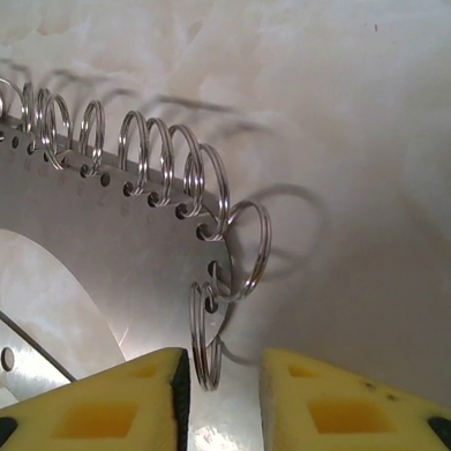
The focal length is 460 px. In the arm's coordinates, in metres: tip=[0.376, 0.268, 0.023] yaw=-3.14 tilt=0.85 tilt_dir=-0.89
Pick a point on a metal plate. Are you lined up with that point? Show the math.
Metal plate: pixel (118, 252)
Where the gripper would land if lowered straight down: (251, 362)
Offset right in the picture ~ -0.043 m
Offset up in the picture ~ 0.027 m
Picture right, in the arm's axes = (cos(yaw), sin(yaw)) = (cos(-3.14), sin(-3.14)) = (-1.000, -0.002)
Picture up, in the arm's axes = (-sin(yaw), cos(yaw)) = (0.002, -1.000)
Move = offset right * picture right + offset up * picture up = -0.043 * (-1.000, -0.002) + 0.027 * (0.002, -1.000) = (0.043, -0.027) m
New position = tip + move = (0.376, 0.268) + (0.043, -0.027) = (0.419, 0.241) m
Distance to move = sqrt(0.043**2 + (-0.027)**2) = 0.051 m
Lined up (within 0.02 m)? 0.051 >= 0.02, so no
